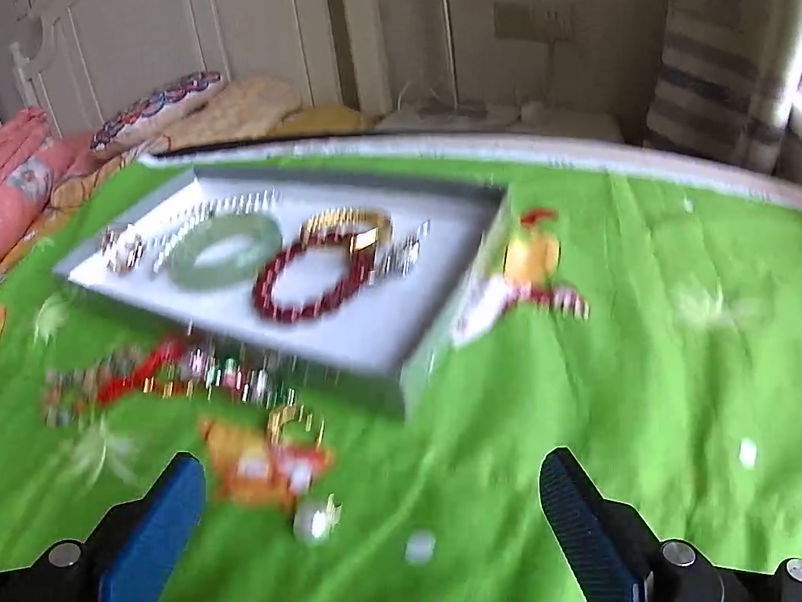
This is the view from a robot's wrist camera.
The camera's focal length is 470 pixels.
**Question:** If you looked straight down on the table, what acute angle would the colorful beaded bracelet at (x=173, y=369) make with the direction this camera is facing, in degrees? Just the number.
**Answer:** 89

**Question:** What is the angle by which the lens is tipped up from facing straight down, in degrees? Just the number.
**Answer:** 51

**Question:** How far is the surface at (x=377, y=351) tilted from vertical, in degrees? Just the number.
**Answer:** 89

